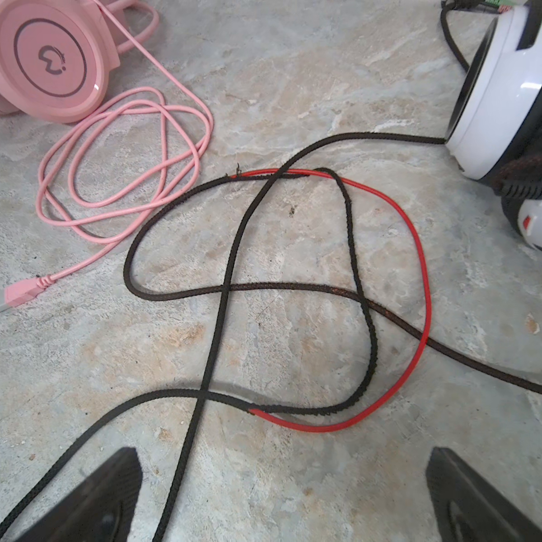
**Someone sees this photo directly on a screen. Which half, left or right, should they look at to find the pink headset at pixel (6,55)? Return JSON.**
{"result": "left"}

**Scanning sideways across the image, starting from which edge, right or left, would the pink headset at pixel (6,55) turn up sooner? Return JSON.**
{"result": "left"}

